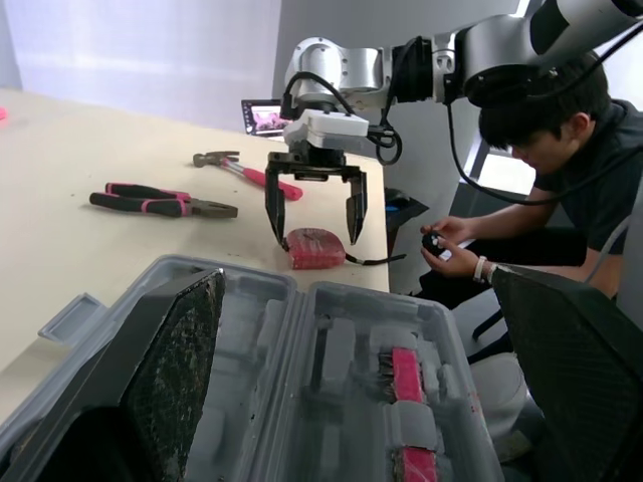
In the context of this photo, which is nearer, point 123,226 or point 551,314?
point 551,314

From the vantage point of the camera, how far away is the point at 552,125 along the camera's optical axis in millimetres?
781

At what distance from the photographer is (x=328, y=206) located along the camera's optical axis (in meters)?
0.496

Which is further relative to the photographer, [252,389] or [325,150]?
[325,150]

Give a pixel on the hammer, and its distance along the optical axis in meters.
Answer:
[241,169], 0.541 meters

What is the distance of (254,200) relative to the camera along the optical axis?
47.3cm

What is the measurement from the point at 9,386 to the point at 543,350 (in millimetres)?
247

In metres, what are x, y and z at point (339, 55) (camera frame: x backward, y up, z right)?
(-0.367, 0.172, 0.012)

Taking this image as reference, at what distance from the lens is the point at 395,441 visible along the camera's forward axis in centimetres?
20.2

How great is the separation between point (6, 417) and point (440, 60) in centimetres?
39.8

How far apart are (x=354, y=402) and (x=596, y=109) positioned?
0.837 metres

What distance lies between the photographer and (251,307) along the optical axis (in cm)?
28.2

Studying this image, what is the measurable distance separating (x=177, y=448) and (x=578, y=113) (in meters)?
0.921

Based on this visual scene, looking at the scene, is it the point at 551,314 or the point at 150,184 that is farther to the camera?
the point at 150,184

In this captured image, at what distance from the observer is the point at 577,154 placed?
83.5 centimetres

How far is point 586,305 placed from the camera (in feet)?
0.230

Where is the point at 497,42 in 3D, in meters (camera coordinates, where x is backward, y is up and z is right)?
(-0.332, 0.167, 0.145)

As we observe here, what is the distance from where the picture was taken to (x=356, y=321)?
0.956 ft
